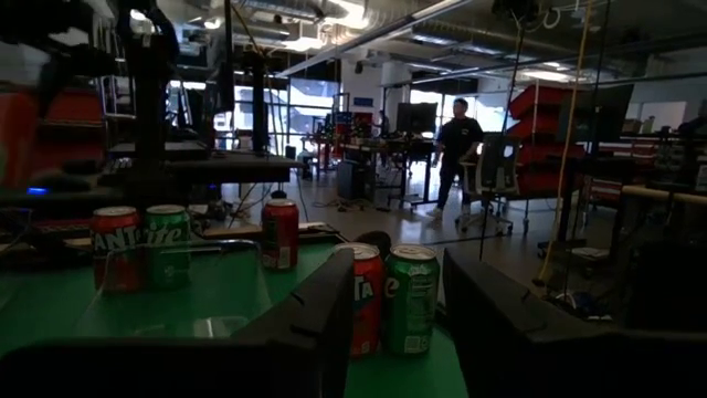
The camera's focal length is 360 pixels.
Question: Please tell me whether pixel (233, 91) or pixel (187, 328) is farther from the camera.
A. pixel (187, 328) B. pixel (233, 91)
Answer: B. pixel (233, 91)

Question: How far does the camera sit from pixel (277, 24)?
A. 5.16 meters B. 3.23 meters
Answer: A. 5.16 meters

Question: How far back from the lens is pixel (643, 20)?
A. 4.61 meters B. 2.53 meters
Answer: A. 4.61 meters

